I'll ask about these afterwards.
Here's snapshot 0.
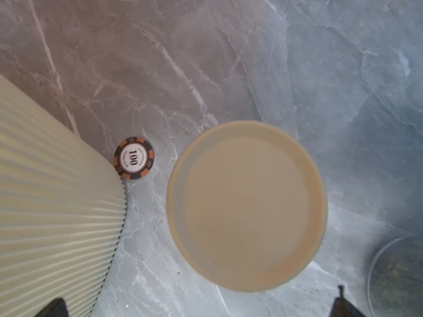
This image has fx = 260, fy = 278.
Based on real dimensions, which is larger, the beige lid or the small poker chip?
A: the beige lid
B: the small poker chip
A: the beige lid
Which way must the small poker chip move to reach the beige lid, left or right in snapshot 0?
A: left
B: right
B: right
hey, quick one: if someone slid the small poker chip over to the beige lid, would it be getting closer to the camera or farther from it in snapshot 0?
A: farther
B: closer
B: closer
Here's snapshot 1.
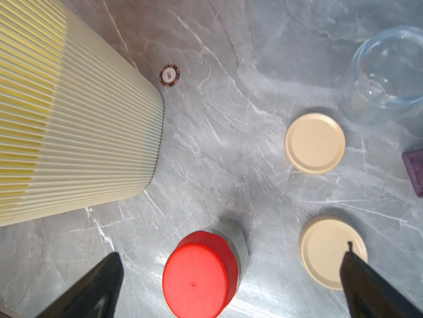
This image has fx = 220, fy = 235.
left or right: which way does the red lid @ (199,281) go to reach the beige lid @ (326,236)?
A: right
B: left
A: right
